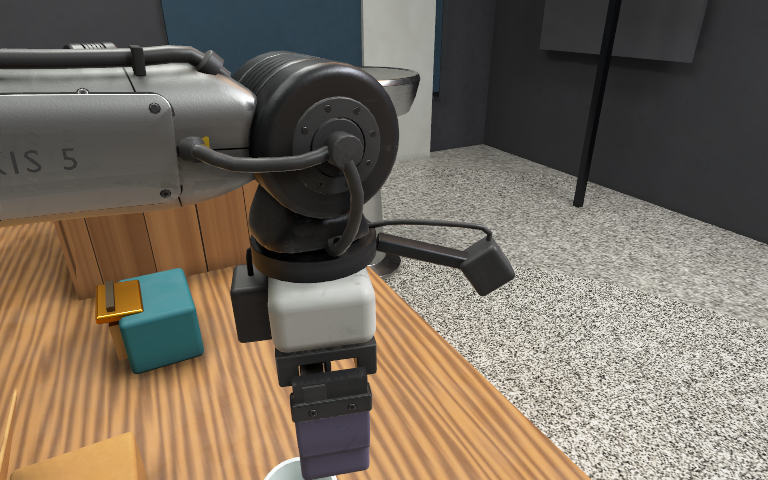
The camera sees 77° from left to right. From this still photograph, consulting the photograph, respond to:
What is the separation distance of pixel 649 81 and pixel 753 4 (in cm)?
72.3

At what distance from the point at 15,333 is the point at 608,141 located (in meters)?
3.957

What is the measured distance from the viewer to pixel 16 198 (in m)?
0.173

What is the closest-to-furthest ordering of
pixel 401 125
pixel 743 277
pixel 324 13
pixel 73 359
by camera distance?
pixel 73 359, pixel 743 277, pixel 324 13, pixel 401 125

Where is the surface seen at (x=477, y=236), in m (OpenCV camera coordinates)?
(0.597, -0.022, 3.088)

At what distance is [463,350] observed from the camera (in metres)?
2.061

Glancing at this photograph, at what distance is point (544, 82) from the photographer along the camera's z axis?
4265 mm

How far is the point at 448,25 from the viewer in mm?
4446

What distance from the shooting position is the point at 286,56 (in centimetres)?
23.1

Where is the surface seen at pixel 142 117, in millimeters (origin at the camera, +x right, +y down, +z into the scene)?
(-91, -46, 183)

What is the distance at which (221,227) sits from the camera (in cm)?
94.8

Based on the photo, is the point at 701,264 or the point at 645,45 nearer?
the point at 701,264

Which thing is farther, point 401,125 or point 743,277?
point 401,125

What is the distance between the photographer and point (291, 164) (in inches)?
7.91

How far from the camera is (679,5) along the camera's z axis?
304.1 cm

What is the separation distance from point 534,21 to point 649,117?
1401 mm

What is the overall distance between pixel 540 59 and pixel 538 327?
9.602ft

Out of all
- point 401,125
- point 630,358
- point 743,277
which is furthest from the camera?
point 401,125

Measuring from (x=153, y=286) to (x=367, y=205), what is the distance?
1.799m

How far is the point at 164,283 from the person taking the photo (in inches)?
29.66

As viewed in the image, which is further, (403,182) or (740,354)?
(403,182)

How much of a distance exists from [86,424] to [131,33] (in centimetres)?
346.3

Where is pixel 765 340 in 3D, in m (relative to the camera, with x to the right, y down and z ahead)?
(1.671, 0.440, 2.120)
